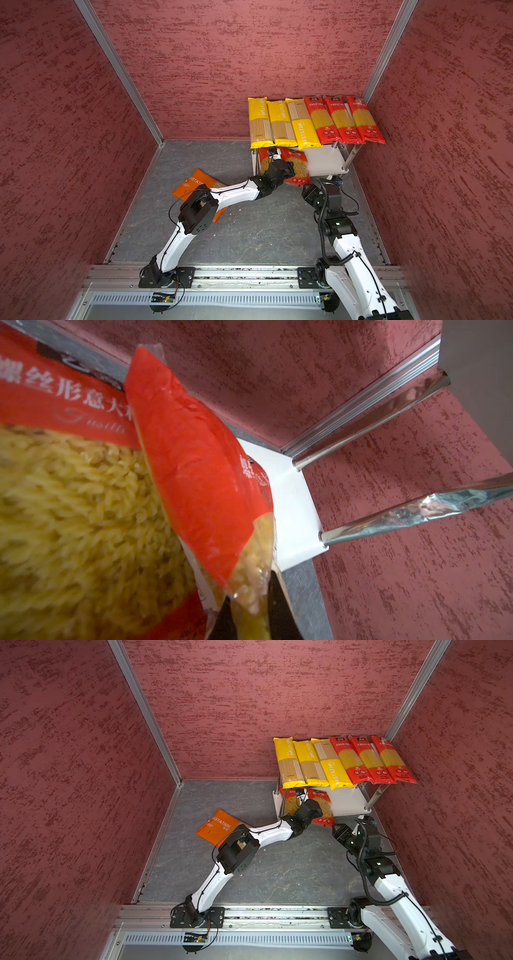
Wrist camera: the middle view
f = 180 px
| camera depth of the surface at (230, 410) | 0.429 m |
| distance camera to the surface at (292, 401) | 0.439 m |
| depth gap the surface at (330, 513) vs the surface at (407, 491) | 0.104 m |
| estimated depth of the surface at (325, 616) | 0.375 m |
| viewer distance to the surface at (187, 597) | 0.127 m |
